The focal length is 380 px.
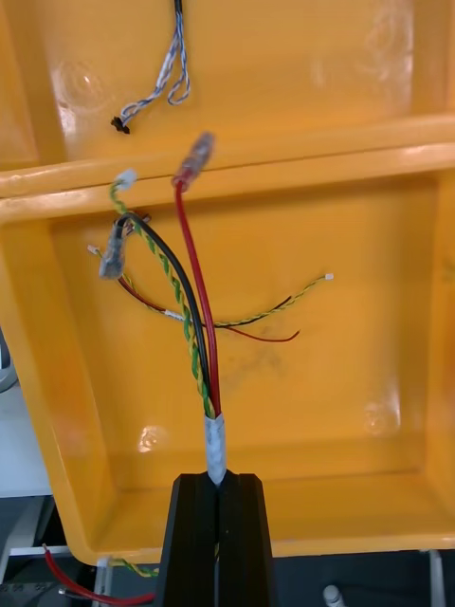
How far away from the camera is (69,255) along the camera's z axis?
30.3 cm

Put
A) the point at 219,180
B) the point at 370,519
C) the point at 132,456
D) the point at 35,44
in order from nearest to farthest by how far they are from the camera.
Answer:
the point at 219,180, the point at 35,44, the point at 370,519, the point at 132,456

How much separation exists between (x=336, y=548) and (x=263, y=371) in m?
0.155

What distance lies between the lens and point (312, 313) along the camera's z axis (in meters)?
0.311

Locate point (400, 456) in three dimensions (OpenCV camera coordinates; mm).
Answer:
(171, 145, 351)

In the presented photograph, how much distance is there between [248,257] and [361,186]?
100mm

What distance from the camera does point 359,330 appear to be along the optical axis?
31.5 cm

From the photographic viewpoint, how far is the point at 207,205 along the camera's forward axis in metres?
0.288

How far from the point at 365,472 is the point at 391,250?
214 mm

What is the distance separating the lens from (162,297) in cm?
31.1

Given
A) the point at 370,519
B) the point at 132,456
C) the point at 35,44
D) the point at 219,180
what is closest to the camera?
the point at 219,180

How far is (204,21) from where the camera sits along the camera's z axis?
25.3 centimetres

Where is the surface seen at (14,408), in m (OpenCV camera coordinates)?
(-0.192, 0.099, 0.349)

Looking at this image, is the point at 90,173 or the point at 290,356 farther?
the point at 290,356

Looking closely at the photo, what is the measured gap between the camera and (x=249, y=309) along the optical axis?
312 millimetres

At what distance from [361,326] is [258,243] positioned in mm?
113

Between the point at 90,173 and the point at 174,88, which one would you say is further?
the point at 174,88

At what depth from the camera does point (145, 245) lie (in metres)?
0.299

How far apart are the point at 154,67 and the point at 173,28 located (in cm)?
2.8

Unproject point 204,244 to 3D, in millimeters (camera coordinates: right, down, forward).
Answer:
(-12, -47, 298)

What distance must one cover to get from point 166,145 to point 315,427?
0.272 metres

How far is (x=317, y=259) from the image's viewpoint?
299 mm

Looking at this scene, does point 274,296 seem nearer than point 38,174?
No
